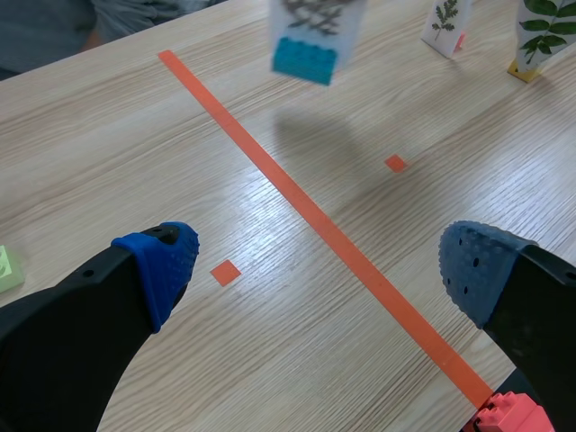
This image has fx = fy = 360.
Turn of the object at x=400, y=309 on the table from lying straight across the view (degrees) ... 53
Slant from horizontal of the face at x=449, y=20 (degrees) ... 89
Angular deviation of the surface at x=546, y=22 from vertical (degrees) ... 0
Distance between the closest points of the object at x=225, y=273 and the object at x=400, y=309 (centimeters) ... 8.3
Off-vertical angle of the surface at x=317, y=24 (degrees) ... 0
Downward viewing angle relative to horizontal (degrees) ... 58
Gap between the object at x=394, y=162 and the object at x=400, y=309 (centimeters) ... 9.8
